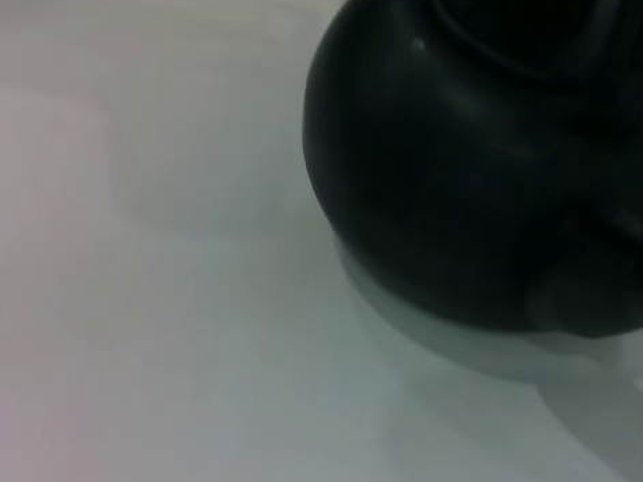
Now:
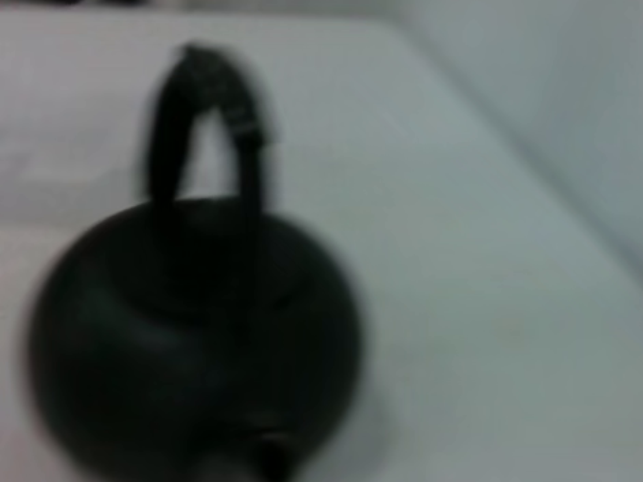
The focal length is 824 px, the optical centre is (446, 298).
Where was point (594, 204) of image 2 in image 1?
out of view
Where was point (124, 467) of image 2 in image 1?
[436, 269]
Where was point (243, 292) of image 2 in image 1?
[638, 46]
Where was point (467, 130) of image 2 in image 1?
out of view
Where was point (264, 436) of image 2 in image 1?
out of view
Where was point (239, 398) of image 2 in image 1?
[602, 198]
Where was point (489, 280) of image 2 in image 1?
out of view
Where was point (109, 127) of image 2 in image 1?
out of view
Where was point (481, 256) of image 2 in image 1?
out of view
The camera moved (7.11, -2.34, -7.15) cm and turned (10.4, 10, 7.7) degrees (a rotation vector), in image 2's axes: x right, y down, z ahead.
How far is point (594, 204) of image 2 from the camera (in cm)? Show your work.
In image 1: out of view, so can't triangulate
Depth by eye ≈ 53.0 cm
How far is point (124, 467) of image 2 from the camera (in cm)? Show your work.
In image 1: (436, 269)
Lens distortion: small
Corrected for the turn = (436, 269) rotated by (-10.4, -10, -7.7) degrees = (296, 432)
Shift in x = 296 − 124 = 172 px
Pixels from centre = 296 − 446 = -150 px
Depth = (focal length × move right − pixels from centre × move ahead) / shift = (824 × 7.11 − (-150) × (-7.15)) / 172 = (5858.64 − 1072.5) / 172 = 4786.14 / 172 = 27.8 cm
